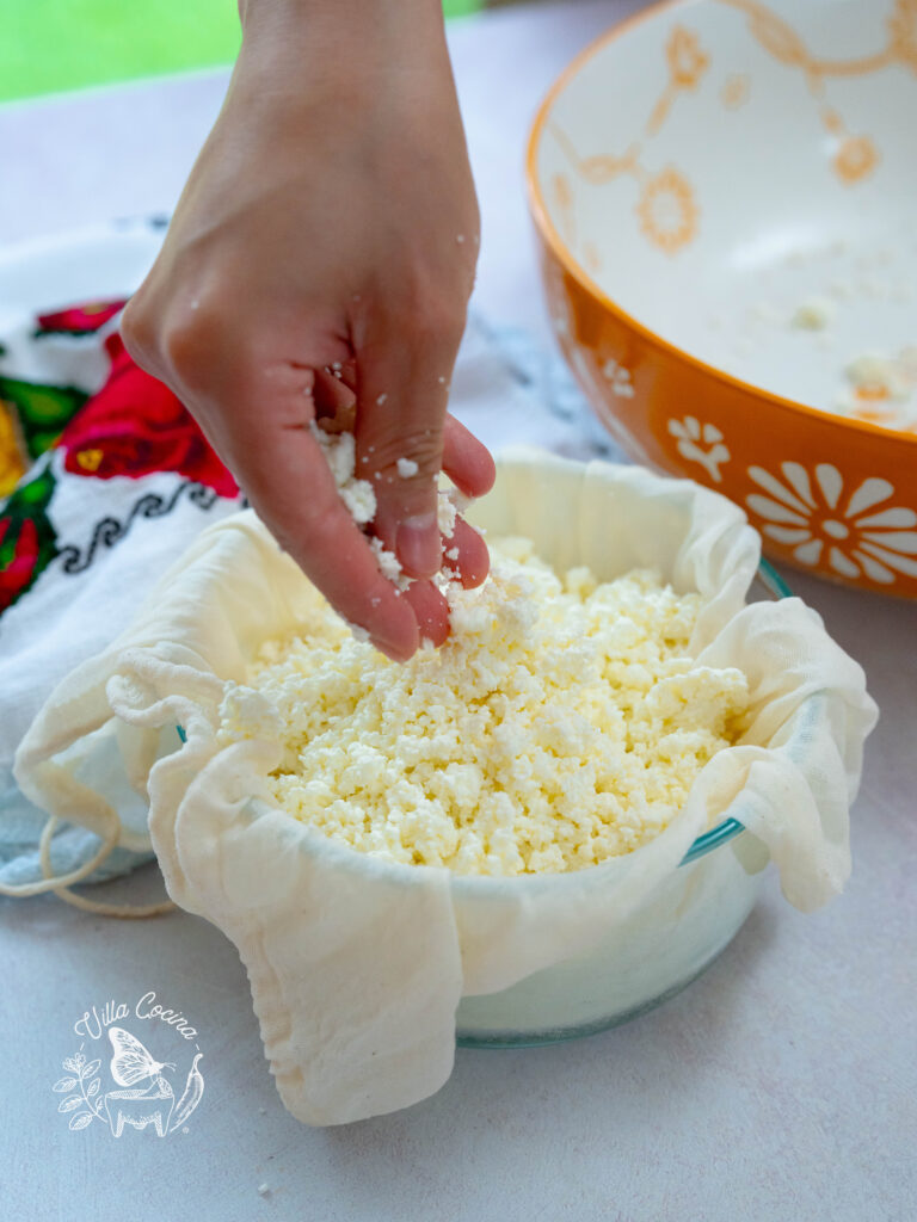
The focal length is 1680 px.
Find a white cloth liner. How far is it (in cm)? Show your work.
Position in the image: (413, 923)
Endpoints: (35, 801), (860, 678)
Size in pixels = sqrt((860 - 35)**2 + (801 - 678)**2) = 834 px
Physical size ~ 24.0 cm
Distance from the camera = focal length * physical size / size in pixels = 1680 * 24.0 / 834 = 48.3 cm
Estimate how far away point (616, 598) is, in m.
0.562
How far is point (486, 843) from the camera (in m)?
0.477
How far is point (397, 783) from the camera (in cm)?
48.4
